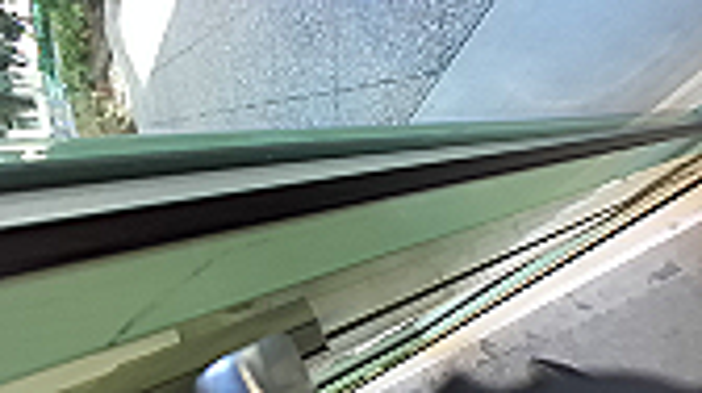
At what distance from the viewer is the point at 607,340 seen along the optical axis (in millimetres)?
962

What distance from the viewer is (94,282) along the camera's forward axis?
0.13 m

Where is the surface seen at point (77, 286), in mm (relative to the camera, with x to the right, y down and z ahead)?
(-90, 30, 124)

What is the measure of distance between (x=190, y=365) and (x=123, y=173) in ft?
0.28

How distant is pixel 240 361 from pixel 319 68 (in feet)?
4.87

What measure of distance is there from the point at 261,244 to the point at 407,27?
4.036 ft

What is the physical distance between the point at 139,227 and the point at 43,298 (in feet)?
0.11

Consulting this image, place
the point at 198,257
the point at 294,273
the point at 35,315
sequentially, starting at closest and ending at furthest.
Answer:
1. the point at 35,315
2. the point at 198,257
3. the point at 294,273

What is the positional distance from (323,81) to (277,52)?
30.5 cm

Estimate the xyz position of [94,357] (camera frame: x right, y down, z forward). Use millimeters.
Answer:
(-93, 59, 137)

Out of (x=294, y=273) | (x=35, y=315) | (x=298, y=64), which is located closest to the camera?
(x=35, y=315)

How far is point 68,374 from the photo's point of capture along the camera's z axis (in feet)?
0.43

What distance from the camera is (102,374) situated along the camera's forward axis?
141 millimetres

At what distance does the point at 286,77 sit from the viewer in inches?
64.41

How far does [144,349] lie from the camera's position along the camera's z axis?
0.15 meters

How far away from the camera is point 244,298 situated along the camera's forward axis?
0.571ft

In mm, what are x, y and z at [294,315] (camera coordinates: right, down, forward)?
(-29, 62, 196)

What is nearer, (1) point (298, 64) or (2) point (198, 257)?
(2) point (198, 257)

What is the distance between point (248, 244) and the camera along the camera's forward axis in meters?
0.16

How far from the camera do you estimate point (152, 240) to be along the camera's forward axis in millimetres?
136

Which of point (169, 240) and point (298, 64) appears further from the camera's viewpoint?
point (298, 64)

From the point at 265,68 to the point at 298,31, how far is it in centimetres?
27.3
